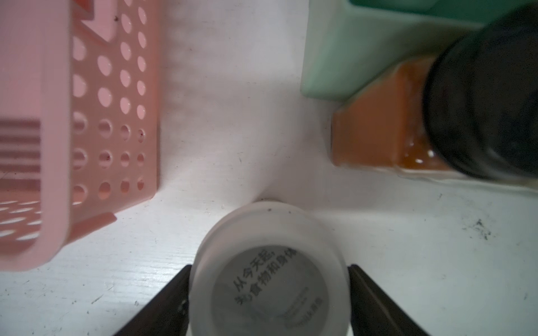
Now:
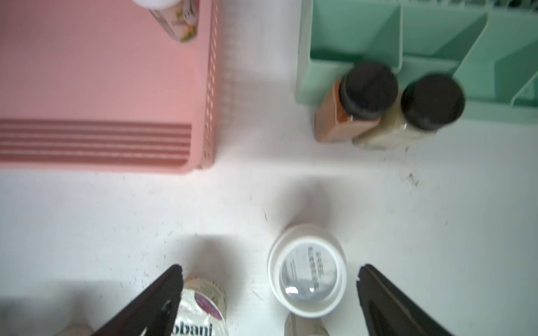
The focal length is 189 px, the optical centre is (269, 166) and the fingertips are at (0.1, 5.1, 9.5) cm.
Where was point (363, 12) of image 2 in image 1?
out of view
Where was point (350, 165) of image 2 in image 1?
[384, 203]
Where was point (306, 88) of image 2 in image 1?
[327, 66]
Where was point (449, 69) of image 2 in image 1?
out of view
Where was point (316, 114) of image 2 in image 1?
[336, 115]
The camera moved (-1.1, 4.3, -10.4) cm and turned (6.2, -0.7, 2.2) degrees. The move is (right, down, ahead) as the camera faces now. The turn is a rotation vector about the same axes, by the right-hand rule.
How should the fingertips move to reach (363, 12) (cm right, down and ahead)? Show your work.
In image 1: out of view, so can't triangulate
Depth ≈ 18.8 cm
Right of the camera ≈ 9.4 cm
Down from the camera ≈ -14.4 cm
From the fingertips = (right, down, depth) - fingertips = (9.4, -14.4, 18.8) - (0.1, 5.1, 9.5) = (9.3, -19.5, 9.3) cm
Between the fingers? no
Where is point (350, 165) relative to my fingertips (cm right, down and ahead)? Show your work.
In image 1: (384, 203)
Lens distortion: small
Corrected for the turn = (384, 203) rotated by (-6.2, 0.7, -2.2) degrees = (392, 220)
Shift in y = 220 - 165 = 55 px
Pixels from centre = 220 - 166 = 54 px
Depth = (focal length · move down - pixels from centre · move ahead) / shift = (189 · 4.3 - 54 · (-10.4)) / 55 = (812.7 - (-561.6)) / 55 = 1374.3 / 55 = 25.0 cm
Right of the camera = (x - centre x) · depth / focal length = (350 - 269) · 25.0 / 189 = 10.7 cm
Down from the camera = (y - centre y) · depth / focal length = (165 - 166) · 25.0 / 189 = -0.1 cm
From the fingertips = (right, down, depth) - fingertips = (10.7, -0.1, 25.0) - (0.1, 5.1, 9.5) = (10.6, -5.2, 15.5) cm
Between the fingers? no
